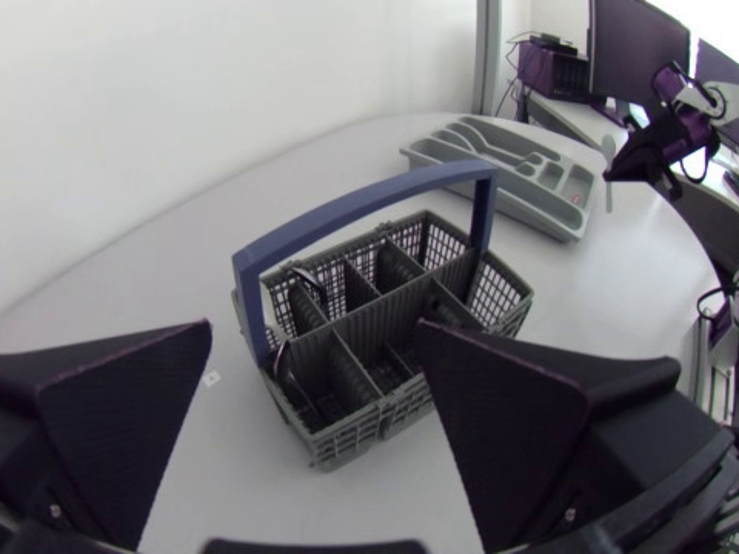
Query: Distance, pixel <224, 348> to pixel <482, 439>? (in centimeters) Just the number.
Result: 35.9
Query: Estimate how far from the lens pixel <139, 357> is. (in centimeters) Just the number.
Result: 6.0
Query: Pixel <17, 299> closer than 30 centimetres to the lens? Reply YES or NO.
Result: NO.
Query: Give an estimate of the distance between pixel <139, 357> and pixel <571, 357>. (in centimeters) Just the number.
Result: 9.1
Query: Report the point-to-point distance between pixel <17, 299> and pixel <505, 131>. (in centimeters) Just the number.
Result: 107.6
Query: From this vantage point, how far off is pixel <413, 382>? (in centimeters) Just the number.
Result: 23.4
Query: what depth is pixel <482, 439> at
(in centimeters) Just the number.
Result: 7.5
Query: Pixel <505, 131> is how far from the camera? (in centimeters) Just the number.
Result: 71.3
